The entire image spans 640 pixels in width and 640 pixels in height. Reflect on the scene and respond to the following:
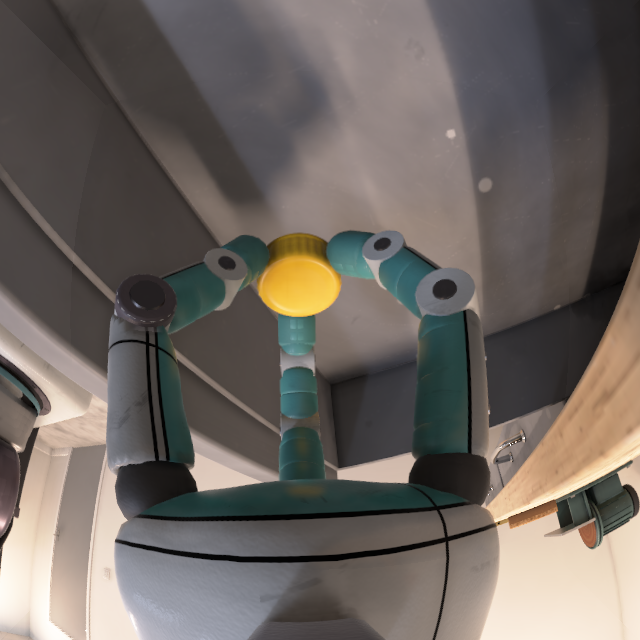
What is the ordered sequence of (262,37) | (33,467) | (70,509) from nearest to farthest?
(262,37), (70,509), (33,467)

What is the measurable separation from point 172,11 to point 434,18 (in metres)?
0.117

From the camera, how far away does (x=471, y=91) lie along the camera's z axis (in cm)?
11.8

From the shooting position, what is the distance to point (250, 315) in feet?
0.628

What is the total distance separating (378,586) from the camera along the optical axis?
0.98 inches

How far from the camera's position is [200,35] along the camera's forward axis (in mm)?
93

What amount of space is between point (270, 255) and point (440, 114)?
11.4cm

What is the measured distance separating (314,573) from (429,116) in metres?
0.174

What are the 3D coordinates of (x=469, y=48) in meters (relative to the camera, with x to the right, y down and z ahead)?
(0.072, -0.130, 0.101)

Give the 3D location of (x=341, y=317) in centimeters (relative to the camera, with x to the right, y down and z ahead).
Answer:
(1.6, -0.2, 23.4)

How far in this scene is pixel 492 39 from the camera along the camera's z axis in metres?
0.095

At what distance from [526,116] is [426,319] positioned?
0.154 metres

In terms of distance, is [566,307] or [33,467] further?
[33,467]

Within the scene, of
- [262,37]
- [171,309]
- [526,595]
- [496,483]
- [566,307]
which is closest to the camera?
[171,309]

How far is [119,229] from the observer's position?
10.2cm

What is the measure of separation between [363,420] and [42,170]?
10.78 inches

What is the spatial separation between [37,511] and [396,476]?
12.829 ft

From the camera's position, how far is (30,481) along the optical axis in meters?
2.195

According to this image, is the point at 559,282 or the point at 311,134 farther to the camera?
the point at 559,282

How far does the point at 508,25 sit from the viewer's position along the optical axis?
87 mm

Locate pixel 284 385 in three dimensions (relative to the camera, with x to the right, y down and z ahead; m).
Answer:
(-0.014, 0.026, 0.123)

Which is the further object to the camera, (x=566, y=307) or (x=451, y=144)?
(x=566, y=307)

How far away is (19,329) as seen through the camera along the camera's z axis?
0.064m
